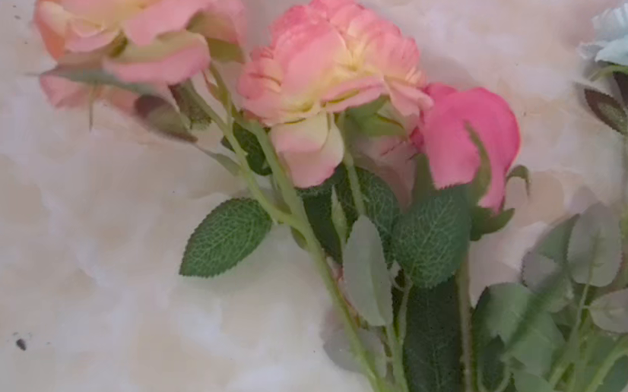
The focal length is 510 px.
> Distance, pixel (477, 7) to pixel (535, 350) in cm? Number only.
18
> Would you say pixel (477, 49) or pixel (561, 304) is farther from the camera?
pixel (477, 49)
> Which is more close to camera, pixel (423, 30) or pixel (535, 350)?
pixel (535, 350)
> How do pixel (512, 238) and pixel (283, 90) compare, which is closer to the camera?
pixel (283, 90)
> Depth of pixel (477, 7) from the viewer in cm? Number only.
27
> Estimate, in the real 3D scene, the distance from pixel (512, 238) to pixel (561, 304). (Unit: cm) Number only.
5
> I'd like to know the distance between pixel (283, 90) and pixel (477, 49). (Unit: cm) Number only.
13
